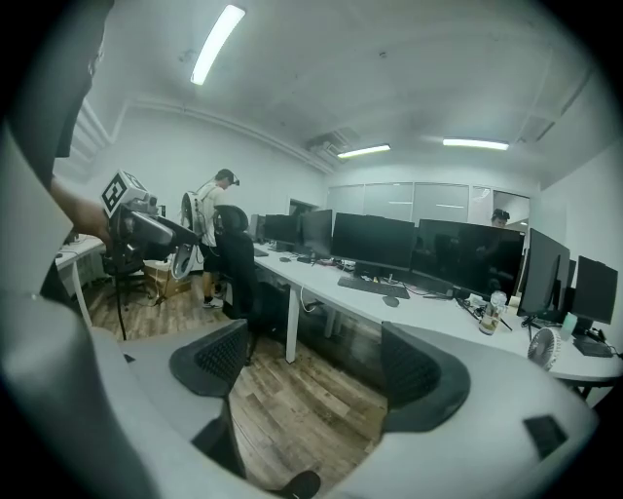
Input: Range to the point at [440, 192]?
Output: The distance between the lens and the point at [440, 192] is 234 centimeters.
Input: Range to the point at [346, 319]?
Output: The distance between the lens and the point at [346, 319] is 175 centimeters.
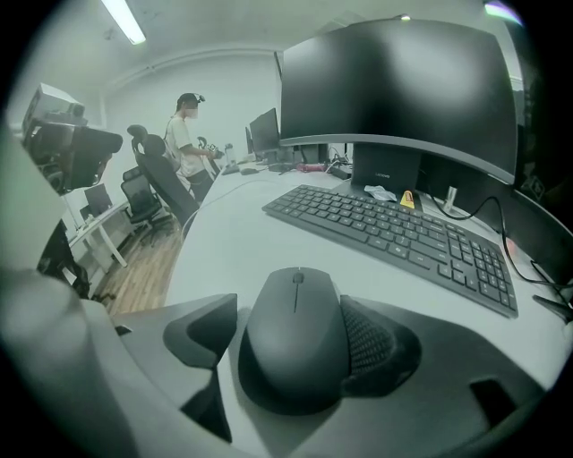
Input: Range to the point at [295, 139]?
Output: The distance between the lens and the point at [295, 139] is 32 centimeters.
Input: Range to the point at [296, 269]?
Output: The distance between the lens and the point at [296, 269] is 11 centimeters.
